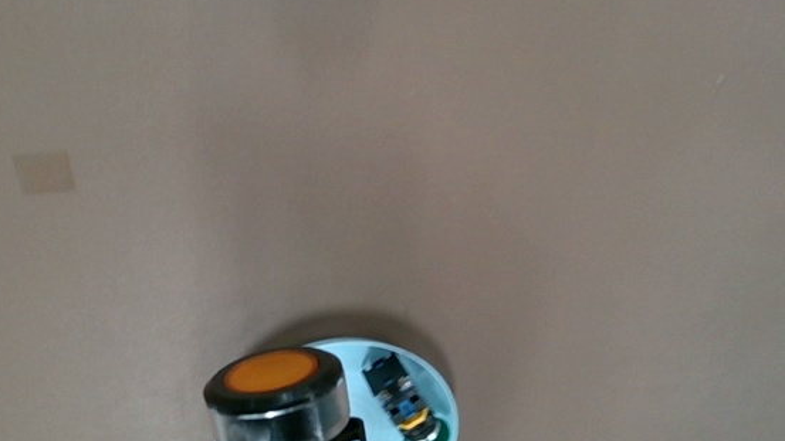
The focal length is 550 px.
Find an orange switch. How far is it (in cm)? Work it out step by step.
Location: (276, 406)
Edges: (213, 426), (347, 390)
Span in pixels = √((347 − 213)² + (426 − 390)²) = 139 px
Actual span ≈ 3.5 cm
Depth = focal length × actual span ÷ span in pixels = 550 × 3.5 ÷ 139 = 13.8 cm
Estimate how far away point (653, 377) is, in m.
0.462
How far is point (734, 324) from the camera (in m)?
0.454
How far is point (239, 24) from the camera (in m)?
0.301
